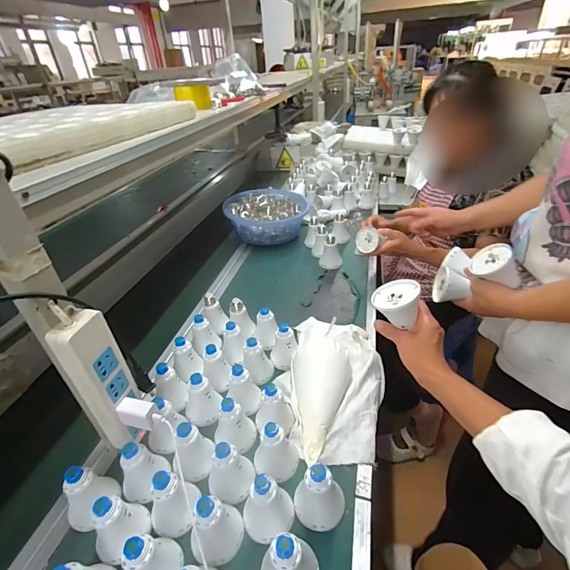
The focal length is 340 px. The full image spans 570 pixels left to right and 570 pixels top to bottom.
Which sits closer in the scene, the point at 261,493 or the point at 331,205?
the point at 261,493

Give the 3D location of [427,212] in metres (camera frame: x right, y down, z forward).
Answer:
(0.333, -0.170, 0.786)

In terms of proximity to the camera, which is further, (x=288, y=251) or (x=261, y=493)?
(x=288, y=251)

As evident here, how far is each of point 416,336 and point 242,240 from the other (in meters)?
0.74

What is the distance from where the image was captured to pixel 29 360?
662 millimetres

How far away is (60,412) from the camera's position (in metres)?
0.67

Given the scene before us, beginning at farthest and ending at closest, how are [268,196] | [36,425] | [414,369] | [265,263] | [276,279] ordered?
[268,196], [265,263], [276,279], [36,425], [414,369]

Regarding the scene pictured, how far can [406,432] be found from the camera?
4.021 ft

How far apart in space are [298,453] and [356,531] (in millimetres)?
119

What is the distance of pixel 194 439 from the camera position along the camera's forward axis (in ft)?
1.53

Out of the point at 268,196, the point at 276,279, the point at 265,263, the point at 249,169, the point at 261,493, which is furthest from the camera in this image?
the point at 249,169

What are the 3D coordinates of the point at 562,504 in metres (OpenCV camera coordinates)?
(0.236, 0.187, 0.286)

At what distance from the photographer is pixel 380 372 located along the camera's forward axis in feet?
2.05

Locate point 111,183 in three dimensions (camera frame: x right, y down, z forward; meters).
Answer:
(-0.268, -0.157, 0.520)

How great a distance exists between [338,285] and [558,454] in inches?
23.36

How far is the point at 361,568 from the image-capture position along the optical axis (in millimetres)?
388

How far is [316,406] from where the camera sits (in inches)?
21.18

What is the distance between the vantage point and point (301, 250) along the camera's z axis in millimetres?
1046

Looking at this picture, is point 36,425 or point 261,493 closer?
point 261,493

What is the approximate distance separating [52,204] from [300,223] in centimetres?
75.3

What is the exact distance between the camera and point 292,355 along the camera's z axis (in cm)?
63.1

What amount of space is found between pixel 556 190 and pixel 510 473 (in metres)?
0.39

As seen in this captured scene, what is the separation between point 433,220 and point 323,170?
58.5cm
